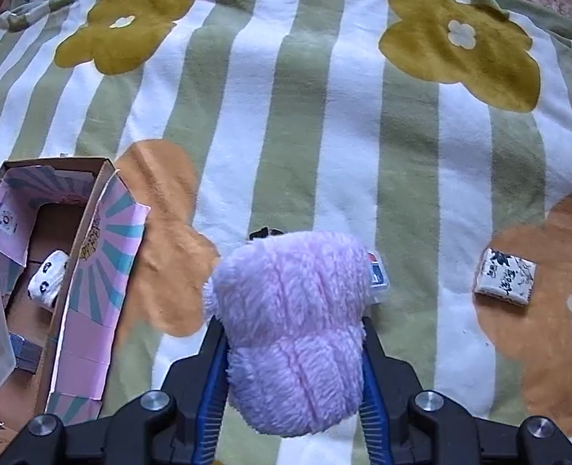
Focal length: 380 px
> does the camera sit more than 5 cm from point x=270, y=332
yes
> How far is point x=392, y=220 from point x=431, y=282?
7.8 cm
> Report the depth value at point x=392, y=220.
39.4 cm
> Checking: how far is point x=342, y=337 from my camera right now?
10.0 cm
